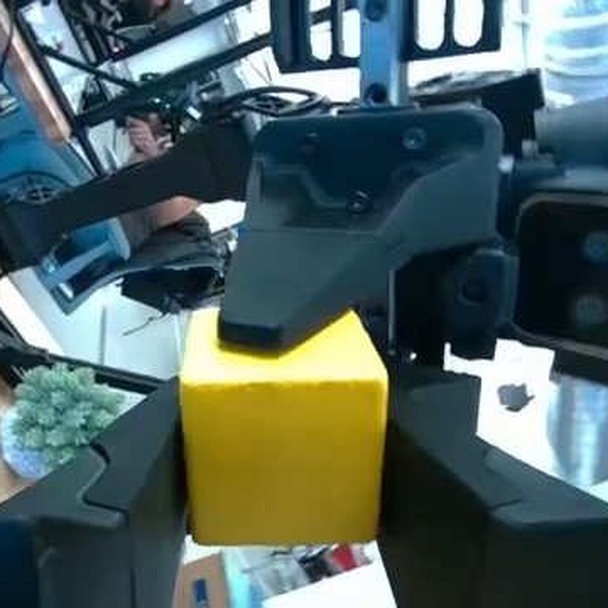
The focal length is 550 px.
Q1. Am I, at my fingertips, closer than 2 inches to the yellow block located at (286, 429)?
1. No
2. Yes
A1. 2

